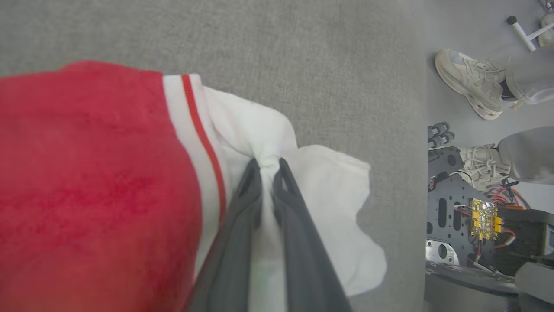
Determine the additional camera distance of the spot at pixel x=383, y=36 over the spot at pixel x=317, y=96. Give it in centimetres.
4.0 centimetres

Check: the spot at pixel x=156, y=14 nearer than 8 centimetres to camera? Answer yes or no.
no

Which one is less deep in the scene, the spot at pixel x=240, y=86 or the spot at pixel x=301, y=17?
the spot at pixel x=240, y=86

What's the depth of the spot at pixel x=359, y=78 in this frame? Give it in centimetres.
16.8 centimetres

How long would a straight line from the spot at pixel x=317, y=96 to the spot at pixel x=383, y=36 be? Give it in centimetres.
10.3 centimetres

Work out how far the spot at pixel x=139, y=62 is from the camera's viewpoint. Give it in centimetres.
11.7 centimetres

